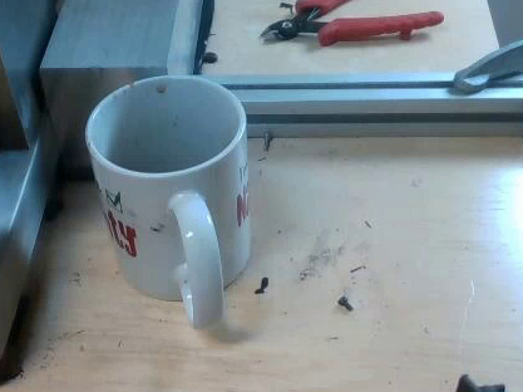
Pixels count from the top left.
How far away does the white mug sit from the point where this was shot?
Roughly 441 mm from the viewpoint.
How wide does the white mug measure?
79 mm wide.
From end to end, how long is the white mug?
Somewhere around 123 mm.
